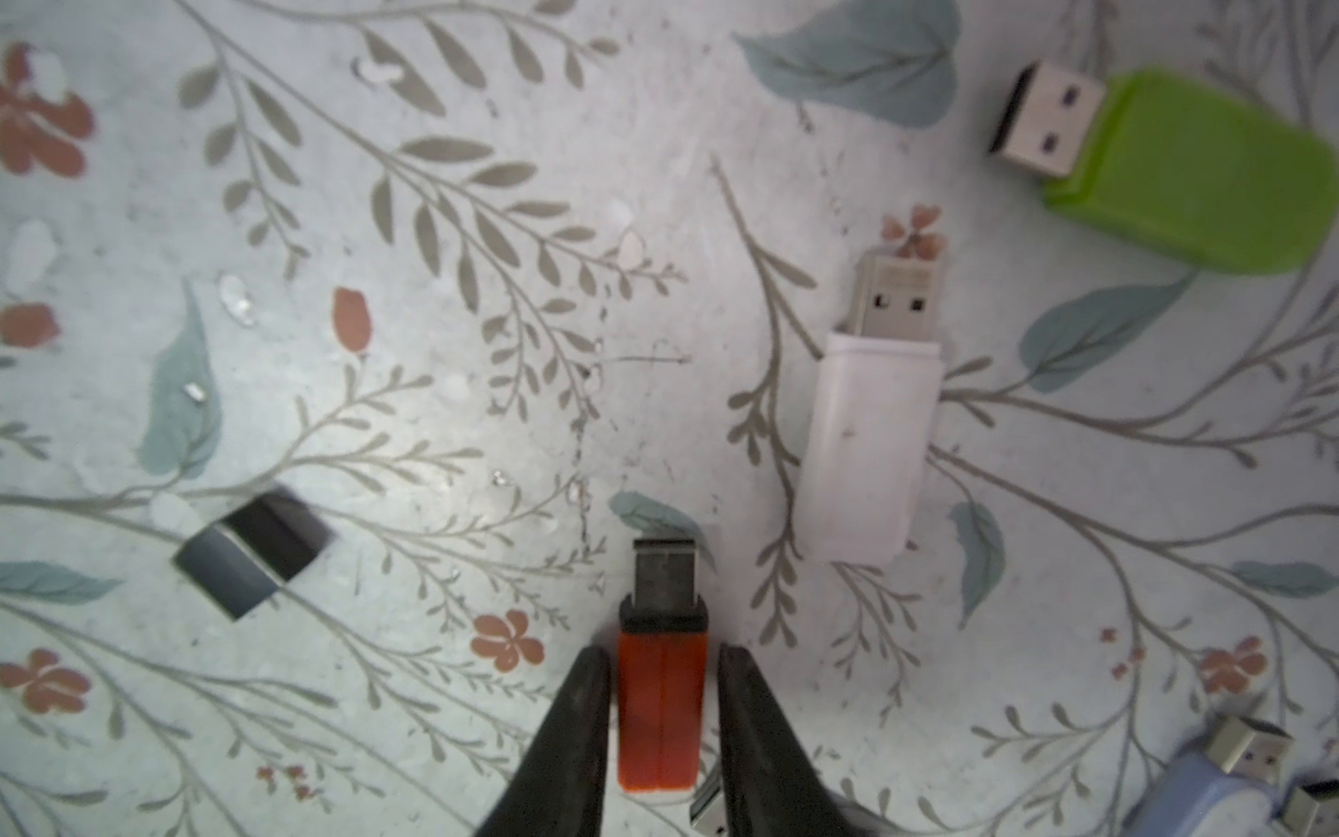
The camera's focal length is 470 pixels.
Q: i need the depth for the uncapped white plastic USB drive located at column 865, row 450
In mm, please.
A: Estimated at 79 mm.
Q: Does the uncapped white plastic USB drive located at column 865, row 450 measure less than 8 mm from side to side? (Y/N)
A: N
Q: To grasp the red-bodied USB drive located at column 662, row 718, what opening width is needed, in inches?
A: Roughly 0.7 in.
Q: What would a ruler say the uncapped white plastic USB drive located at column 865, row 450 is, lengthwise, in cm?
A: 4.9 cm or so.
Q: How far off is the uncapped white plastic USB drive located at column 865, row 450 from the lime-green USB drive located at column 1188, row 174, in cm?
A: That's roughly 6.2 cm.
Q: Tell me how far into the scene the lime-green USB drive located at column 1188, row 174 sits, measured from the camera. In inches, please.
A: Looks like 2.8 in.
